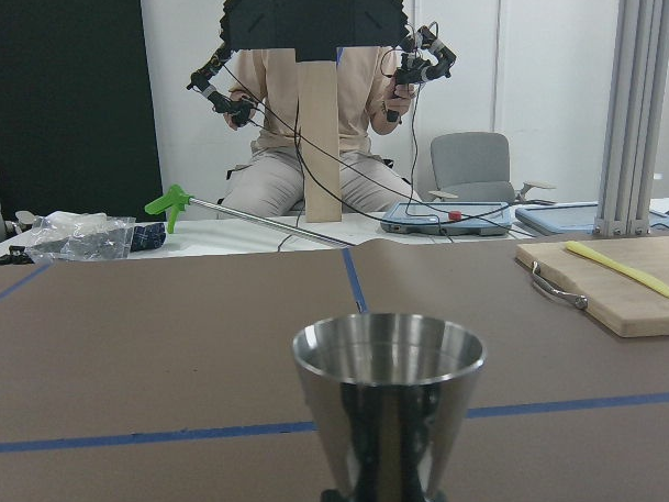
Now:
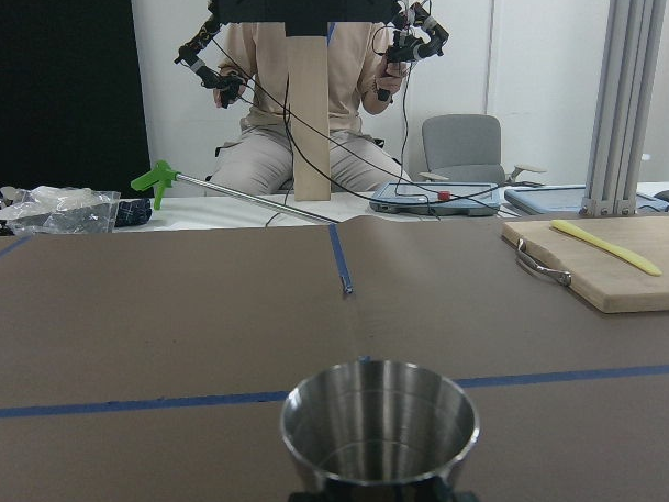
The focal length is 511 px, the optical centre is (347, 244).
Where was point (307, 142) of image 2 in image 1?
[317, 163]
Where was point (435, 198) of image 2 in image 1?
[446, 218]
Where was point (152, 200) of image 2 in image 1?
[165, 224]
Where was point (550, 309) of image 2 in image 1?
[568, 333]
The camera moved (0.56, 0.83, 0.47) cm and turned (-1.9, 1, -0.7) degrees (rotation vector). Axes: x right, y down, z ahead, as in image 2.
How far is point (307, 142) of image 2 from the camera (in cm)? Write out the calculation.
Match in image 1: (317, 163)
Lens distortion: small
Without the rotation = (317, 163) rotated by (1.9, -1, 0.7) degrees = (309, 145)
Disparity in y = 145 - 142 = 3 px, too small to triangulate
Depth by eye ≈ 99.0 cm
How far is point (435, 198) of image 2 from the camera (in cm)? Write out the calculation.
Match in image 1: (446, 218)
Lens distortion: small
Without the rotation = (446, 218) rotated by (1.9, -1, 0.7) degrees = (437, 202)
Disparity in y = 202 - 198 = 4 px, too small to triangulate
Depth by eye ≈ 86.4 cm
